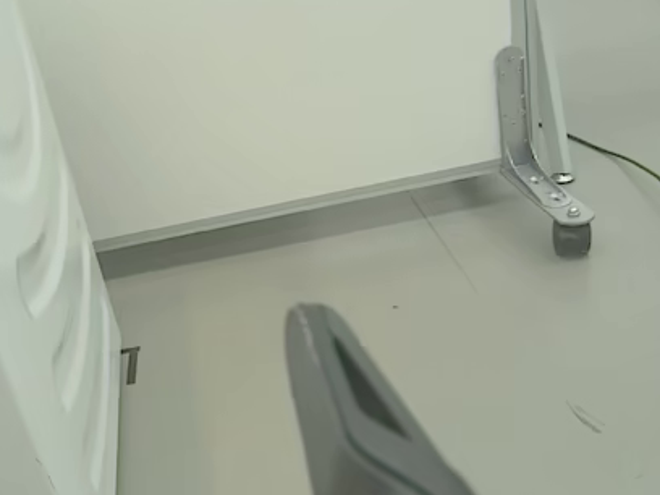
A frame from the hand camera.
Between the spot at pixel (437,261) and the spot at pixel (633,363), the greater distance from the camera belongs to the spot at pixel (437,261).
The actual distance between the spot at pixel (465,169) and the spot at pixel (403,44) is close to 20 cm.
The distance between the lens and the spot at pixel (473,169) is 115 cm.
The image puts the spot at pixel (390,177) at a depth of 112 cm.
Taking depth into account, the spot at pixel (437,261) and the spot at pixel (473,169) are 14 cm apart.
